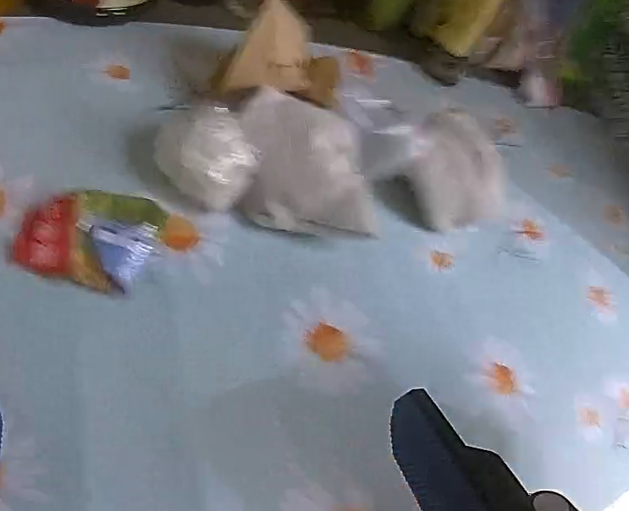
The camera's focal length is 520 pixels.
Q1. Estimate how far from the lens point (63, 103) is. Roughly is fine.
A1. Approx. 28 centimetres.

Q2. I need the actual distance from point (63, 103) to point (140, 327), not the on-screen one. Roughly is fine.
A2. Approx. 15 centimetres.

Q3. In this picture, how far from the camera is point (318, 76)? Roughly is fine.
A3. Approx. 32 centimetres.

